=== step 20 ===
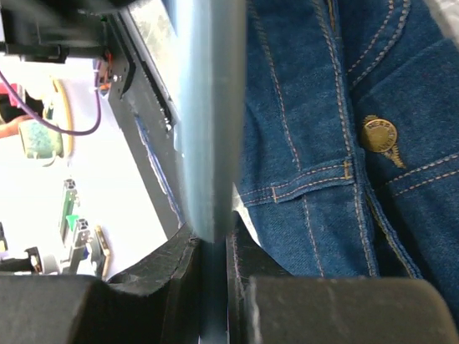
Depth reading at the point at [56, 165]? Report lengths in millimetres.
I'd estimate 1015mm.
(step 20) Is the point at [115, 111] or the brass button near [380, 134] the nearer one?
I'd say the brass button near [380, 134].
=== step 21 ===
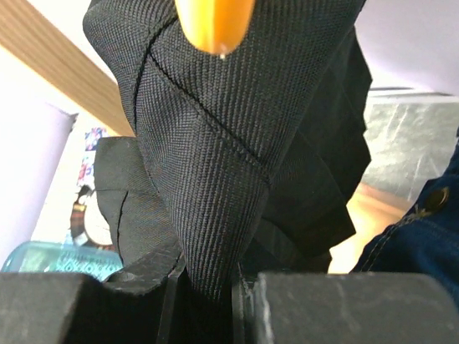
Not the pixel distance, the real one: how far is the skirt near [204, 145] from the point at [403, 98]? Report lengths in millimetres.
~622mm
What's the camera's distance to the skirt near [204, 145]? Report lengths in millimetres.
Somewhere near 83mm.
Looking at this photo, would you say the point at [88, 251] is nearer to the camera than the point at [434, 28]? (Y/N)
N
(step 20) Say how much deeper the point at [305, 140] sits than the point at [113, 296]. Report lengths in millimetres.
That's about 138mm.
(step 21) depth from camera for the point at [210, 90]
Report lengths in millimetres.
Roughly 81mm from the viewpoint.
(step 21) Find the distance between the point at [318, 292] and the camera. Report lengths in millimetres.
Close to 32mm.
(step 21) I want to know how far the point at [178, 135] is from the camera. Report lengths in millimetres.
I'd estimate 87mm.
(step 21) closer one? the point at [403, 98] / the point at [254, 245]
Closer: the point at [254, 245]
